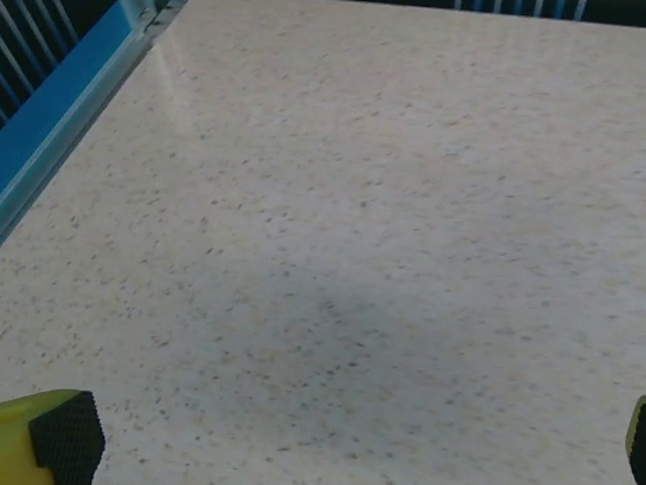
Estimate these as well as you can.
the surface at column 111, row 302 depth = 323 mm
range to the surface at column 636, row 77 = 409 mm
the surface at column 61, row 70 distance from lens = 481 mm
lens-to-surface at column 645, row 149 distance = 363 mm
measured depth of the surface at column 645, row 189 = 341 mm
distance from the surface at column 61, row 70 to the surface at column 645, row 189 = 478 mm
the surface at column 457, row 462 camera depth = 254 mm
